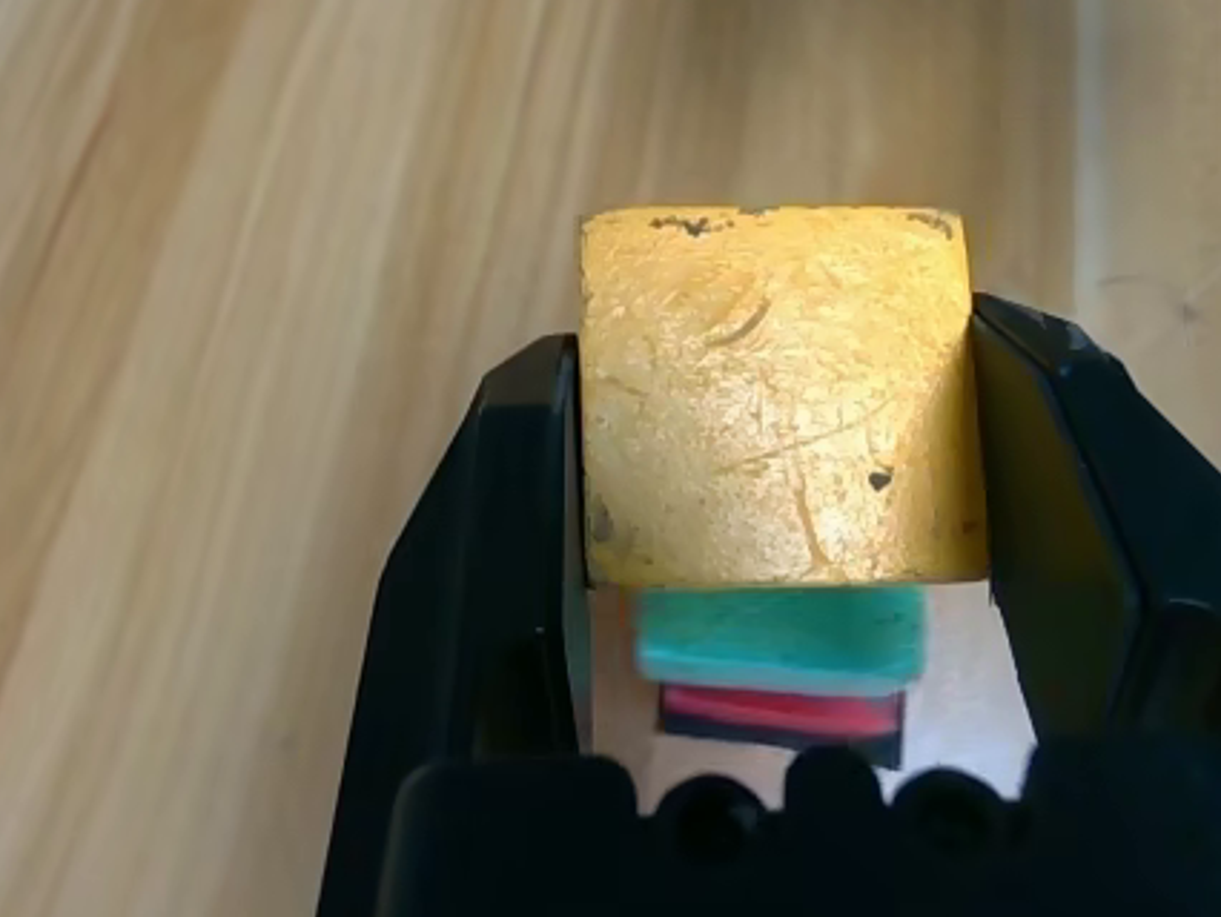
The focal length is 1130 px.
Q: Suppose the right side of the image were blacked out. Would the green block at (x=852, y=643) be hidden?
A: yes
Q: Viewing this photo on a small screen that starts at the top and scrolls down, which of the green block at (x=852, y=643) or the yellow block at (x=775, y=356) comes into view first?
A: the yellow block
